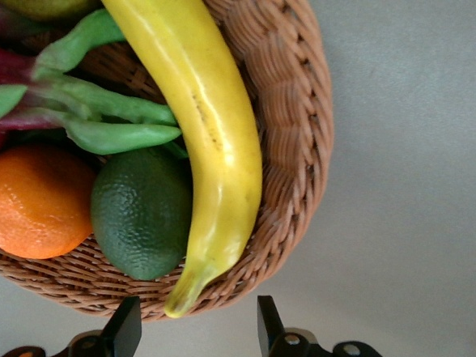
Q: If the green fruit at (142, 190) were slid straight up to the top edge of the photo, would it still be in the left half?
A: yes
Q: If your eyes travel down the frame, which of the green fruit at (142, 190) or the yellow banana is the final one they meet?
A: the green fruit
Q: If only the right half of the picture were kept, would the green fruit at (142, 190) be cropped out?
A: yes
